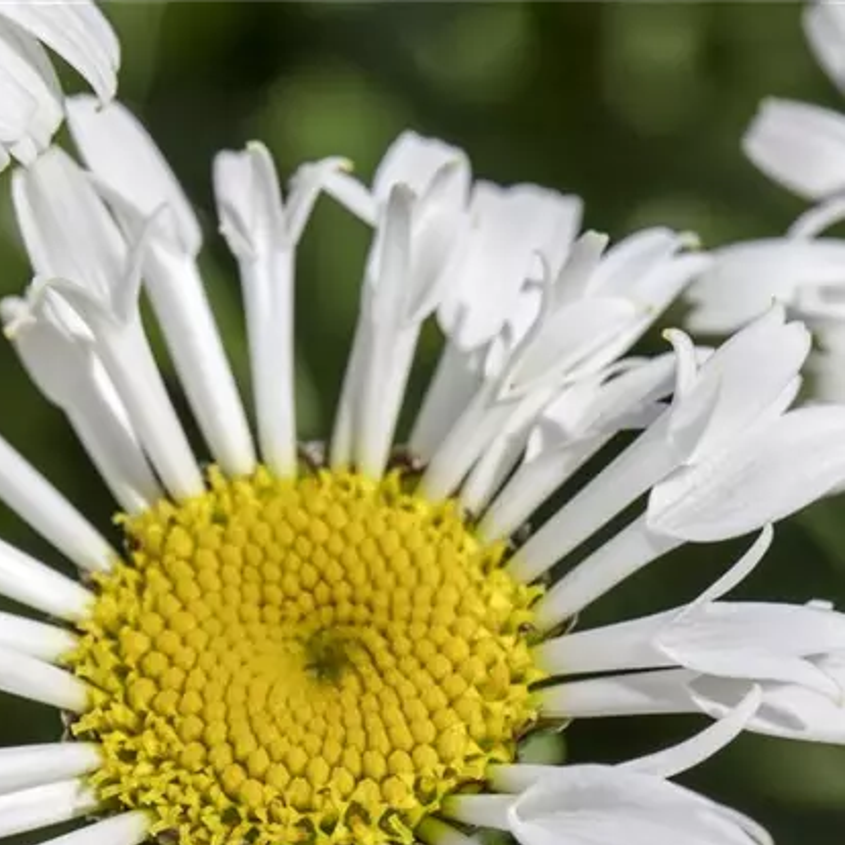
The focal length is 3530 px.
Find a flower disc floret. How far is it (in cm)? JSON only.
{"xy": [303, 666], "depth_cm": 20.1}
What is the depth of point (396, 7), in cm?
25.8
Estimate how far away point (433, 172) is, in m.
0.207
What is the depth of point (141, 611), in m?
0.202
